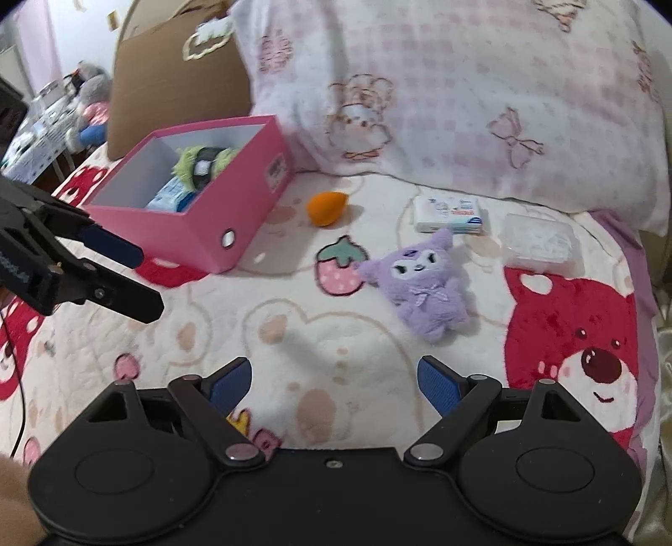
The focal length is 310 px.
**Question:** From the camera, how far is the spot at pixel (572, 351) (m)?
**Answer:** 0.234m.

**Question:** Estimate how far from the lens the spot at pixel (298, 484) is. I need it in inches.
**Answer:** 1.9in.

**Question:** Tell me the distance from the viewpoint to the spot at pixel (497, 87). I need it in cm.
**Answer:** 28.4cm.

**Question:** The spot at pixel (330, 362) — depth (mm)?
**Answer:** 286mm.

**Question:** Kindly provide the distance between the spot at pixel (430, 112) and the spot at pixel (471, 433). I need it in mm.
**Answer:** 388mm.

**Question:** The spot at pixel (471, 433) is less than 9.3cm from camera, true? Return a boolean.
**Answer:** True

